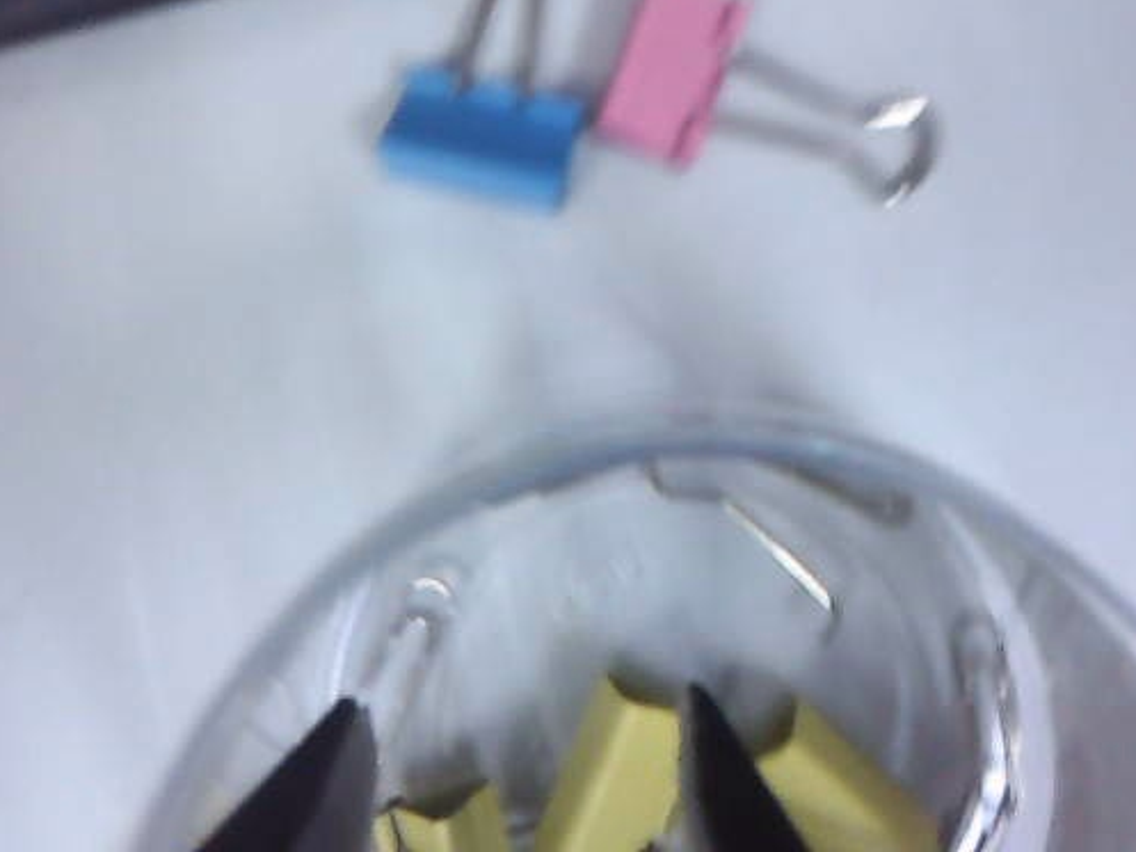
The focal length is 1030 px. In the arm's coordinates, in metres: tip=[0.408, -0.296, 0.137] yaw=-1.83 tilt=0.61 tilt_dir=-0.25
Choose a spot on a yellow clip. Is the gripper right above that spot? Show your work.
Yellow clip: at (622, 784)
Where the gripper would land: (560, 616)
Gap right in the image ≈ 0.010 m
Gap up in the image ≈ -0.021 m
Image right, in the arm's axes = (cos(yaw), sin(yaw)) = (cos(-1.83), sin(-1.83)) = (-0.256, -0.967)
Image up, in the arm's axes = (-sin(yaw), cos(yaw)) = (0.967, -0.256)
Move = gap right × image right + gap up × image up = 0.010 × (-0.256, -0.967) + (-0.021) × (0.967, -0.256) = (-0.023, -0.004) m
Target = tip + move = (0.408, -0.296) + (-0.023, -0.004) = (0.385, -0.300) m
Length of the move = √((-0.023)² + (-0.004)²) = 0.023 m
Lined up (within 0.02 m)? 0.023 ≥ 0.02, so no
